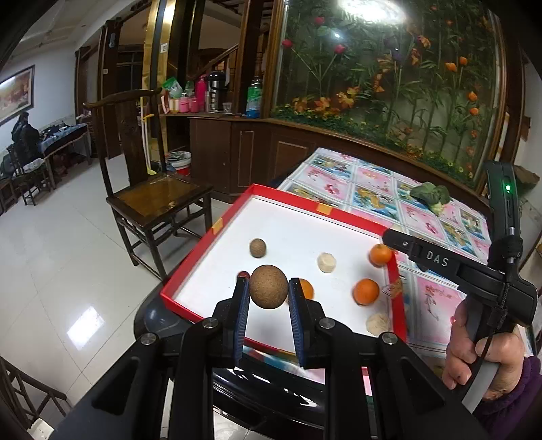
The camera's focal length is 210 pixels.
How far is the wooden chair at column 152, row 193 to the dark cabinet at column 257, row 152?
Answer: 91.0 centimeters.
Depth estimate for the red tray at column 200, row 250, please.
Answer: 24.2 centimeters.
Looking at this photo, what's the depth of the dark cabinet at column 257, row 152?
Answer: 154.4 centimeters.
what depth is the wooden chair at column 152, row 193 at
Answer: 89.1 centimeters.
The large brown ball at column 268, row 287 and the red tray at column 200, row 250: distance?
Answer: 15.6 centimeters.
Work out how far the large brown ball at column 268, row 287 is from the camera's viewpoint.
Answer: 11.1 centimeters.
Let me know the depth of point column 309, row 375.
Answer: 16.6 centimeters.
